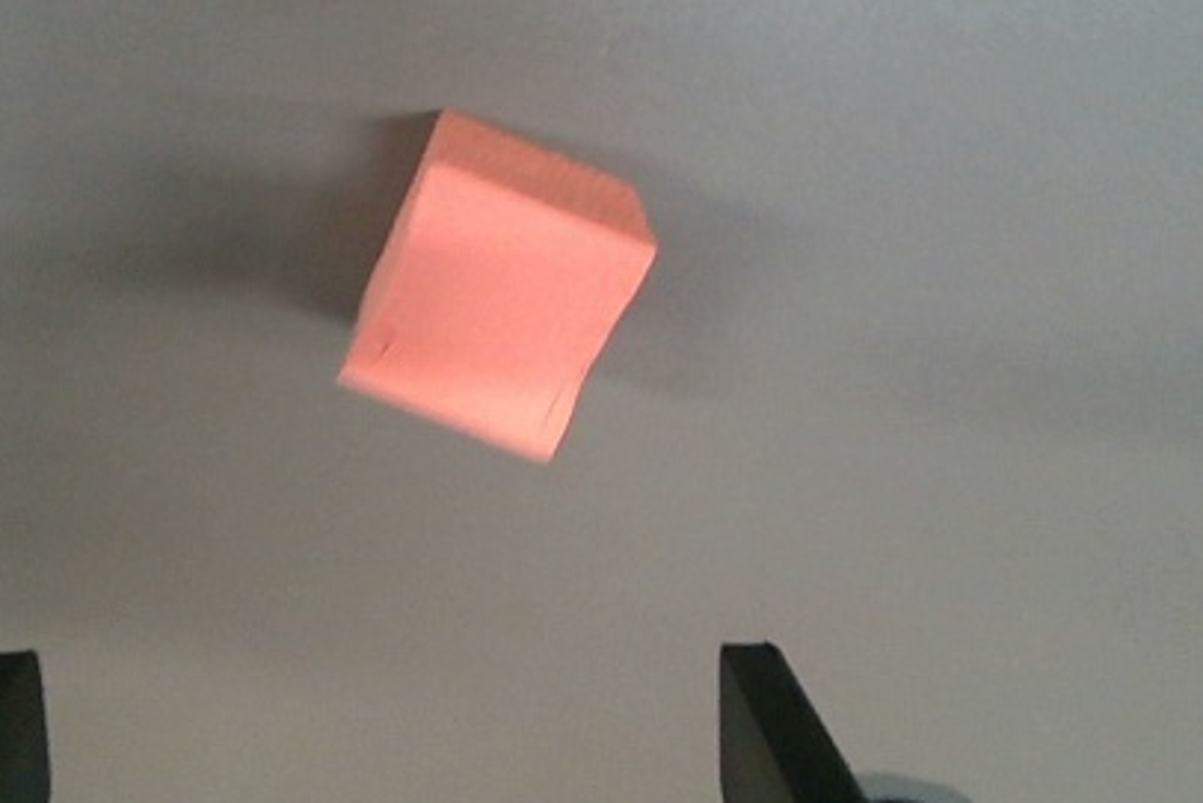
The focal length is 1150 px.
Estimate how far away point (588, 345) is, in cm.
29.1
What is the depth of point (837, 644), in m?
0.397
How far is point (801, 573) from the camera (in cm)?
38.8
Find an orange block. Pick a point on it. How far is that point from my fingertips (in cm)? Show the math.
Where the fingertips would meet: pixel (385, 671), depth ≈ 16.4 cm
Orange block: pixel (499, 288), depth ≈ 28.6 cm
Ahead = object depth - fingertip depth = 28.6 - 16.4 = 12.2 cm
Right of the fingertips ≈ 2.0 cm
Down from the fingertips ≈ -5.1 cm
Straight-line distance = √(ahead² + right² + down²) = √(12.2² + 2.0² + (-5.1)²) = 13.4 cm
